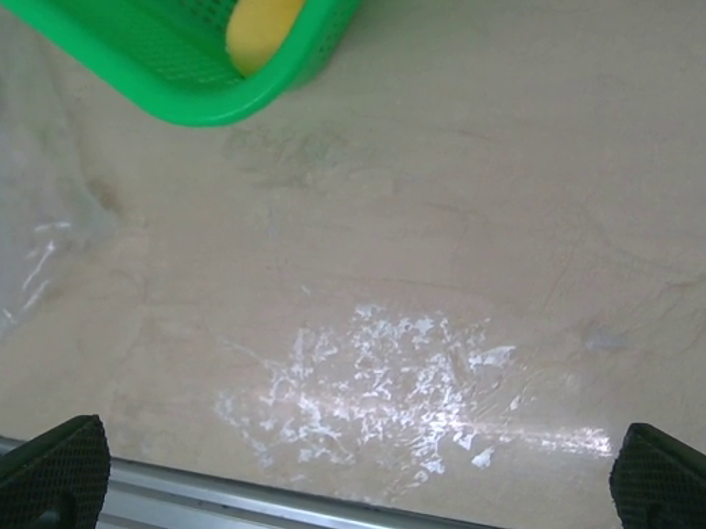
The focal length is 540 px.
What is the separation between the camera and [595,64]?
0.927 feet

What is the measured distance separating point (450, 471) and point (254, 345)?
15.1 cm

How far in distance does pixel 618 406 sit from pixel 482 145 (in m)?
0.164

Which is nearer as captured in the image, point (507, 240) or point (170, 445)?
point (507, 240)

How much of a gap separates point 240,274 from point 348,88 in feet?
0.462

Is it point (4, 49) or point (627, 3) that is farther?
point (4, 49)

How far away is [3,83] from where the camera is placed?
0.417 meters

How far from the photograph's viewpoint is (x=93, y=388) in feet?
1.367

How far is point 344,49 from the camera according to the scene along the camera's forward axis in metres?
0.326

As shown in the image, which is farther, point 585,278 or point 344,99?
point 344,99

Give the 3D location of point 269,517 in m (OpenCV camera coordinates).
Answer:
(-0.059, 0.179, 0.376)

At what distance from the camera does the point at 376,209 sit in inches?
12.95

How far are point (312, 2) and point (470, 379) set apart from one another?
8.70 inches

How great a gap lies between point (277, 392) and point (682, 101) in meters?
0.294

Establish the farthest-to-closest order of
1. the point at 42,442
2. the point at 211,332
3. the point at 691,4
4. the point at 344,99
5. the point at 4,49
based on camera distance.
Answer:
the point at 4,49
the point at 211,332
the point at 344,99
the point at 691,4
the point at 42,442

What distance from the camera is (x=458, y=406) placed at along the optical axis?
32.4 centimetres

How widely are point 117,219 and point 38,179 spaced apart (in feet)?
0.265

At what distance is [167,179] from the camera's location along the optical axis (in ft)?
1.235

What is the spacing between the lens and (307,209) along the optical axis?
0.344m

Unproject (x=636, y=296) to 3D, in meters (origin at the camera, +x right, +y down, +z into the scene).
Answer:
(0.153, 0.017, 0.286)

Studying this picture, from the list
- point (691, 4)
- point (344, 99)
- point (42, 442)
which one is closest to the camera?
point (42, 442)

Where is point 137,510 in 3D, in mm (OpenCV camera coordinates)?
(-168, 192, 413)

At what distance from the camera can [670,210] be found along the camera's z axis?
10.92 inches
